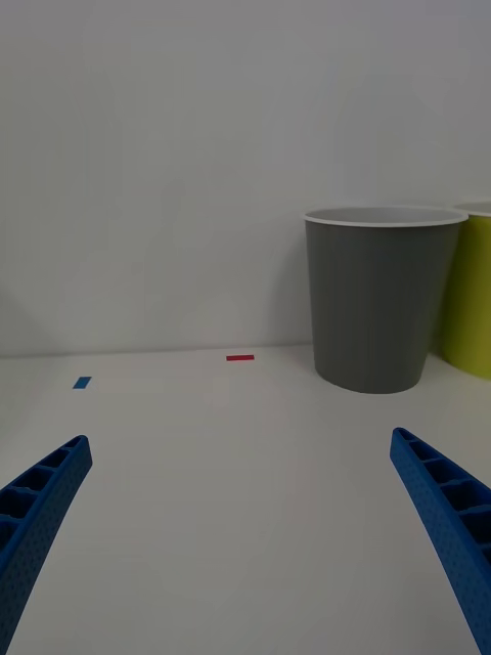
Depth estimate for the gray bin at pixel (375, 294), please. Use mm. From the viewpoint of this photo, the gray bin at pixel (375, 294) is 482 mm away.
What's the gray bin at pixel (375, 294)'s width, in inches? The gray bin at pixel (375, 294) is approximately 6.5 in in width.
